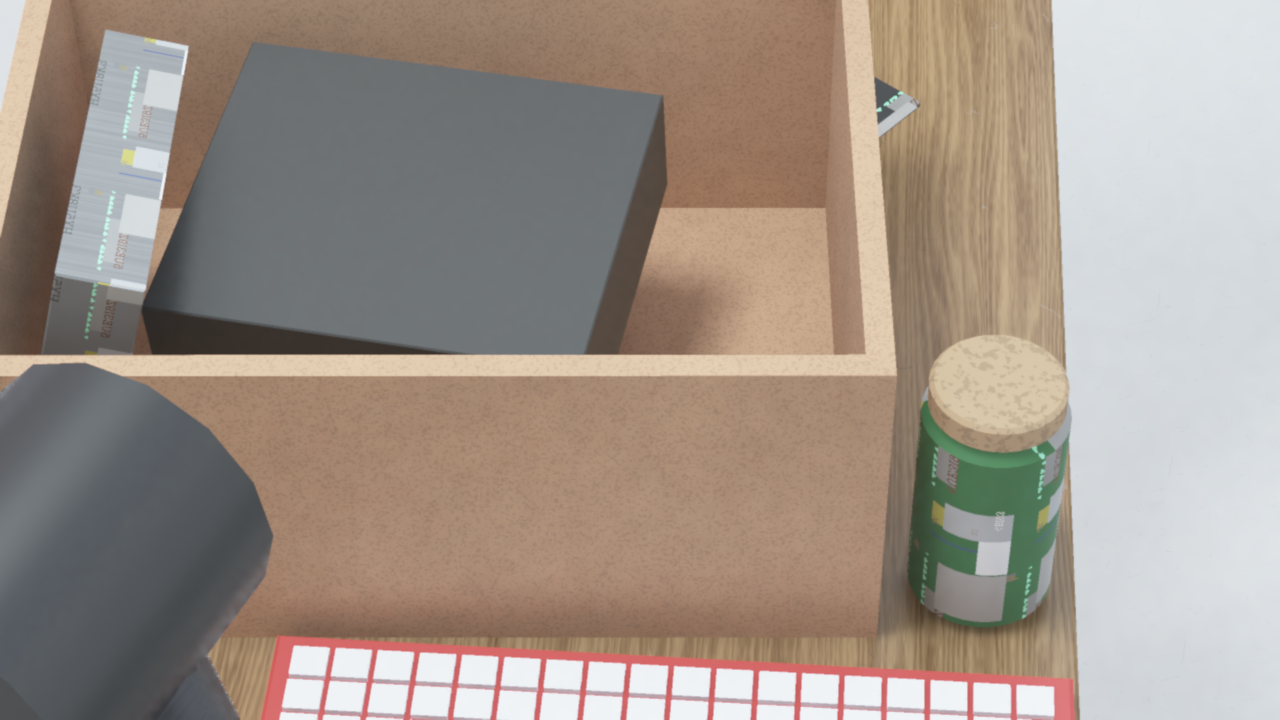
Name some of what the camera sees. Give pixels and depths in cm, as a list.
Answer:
- jar (988, 480): 135.9 cm

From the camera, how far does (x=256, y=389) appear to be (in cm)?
131.8

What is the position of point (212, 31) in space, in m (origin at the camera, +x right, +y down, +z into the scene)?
(-0.211, -0.162, 1.551)

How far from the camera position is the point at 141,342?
156.4 centimetres

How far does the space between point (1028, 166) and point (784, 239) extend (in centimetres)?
14.4

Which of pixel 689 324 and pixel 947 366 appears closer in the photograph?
pixel 947 366

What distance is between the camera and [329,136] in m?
1.466

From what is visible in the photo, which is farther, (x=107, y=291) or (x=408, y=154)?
(x=408, y=154)

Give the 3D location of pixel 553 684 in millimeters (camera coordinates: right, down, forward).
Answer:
(-38, 144, 1391)

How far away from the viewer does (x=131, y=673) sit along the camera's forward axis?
0.892 meters

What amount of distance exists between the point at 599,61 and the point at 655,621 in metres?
0.303

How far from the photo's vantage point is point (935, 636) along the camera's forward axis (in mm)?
1432

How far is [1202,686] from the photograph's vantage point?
8.210ft

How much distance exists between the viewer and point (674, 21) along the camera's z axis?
1.545 metres

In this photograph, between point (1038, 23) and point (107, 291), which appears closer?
point (107, 291)

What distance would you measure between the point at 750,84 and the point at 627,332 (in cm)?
13.9

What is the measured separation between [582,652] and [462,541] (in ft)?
0.253

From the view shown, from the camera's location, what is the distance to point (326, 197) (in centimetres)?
144.1
